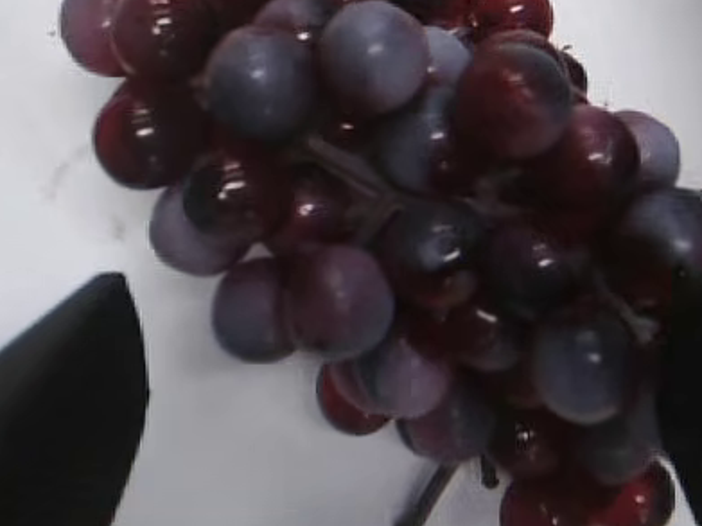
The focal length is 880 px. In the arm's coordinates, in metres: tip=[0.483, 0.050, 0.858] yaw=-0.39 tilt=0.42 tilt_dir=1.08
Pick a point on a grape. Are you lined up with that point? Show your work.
Grape: pixel (397, 192)
Going straight down, the gripper lands at: (399, 313)
Offset right in the picture: about 0.000 m
Offset up in the picture: about 0.019 m
Picture right, in the arm's axes = (cos(yaw), sin(yaw)) = (cos(-0.39), sin(-0.39)) = (0.925, -0.380)
Picture up, in the arm's axes = (-sin(yaw), cos(yaw)) = (0.380, 0.925)
Move = offset right * picture right + offset up * picture up = 0.000 * (0.925, -0.380) + 0.019 * (0.380, 0.925) = (0.007, 0.018) m
Target = tip + move = (0.483, 0.050) + (0.007, 0.018) = (0.490, 0.068) m
Distance to move = sqrt(0.007^2 + 0.018^2) = 0.019 m
Lined up (within 0.02 m)? 0.019 < 0.02, so yes
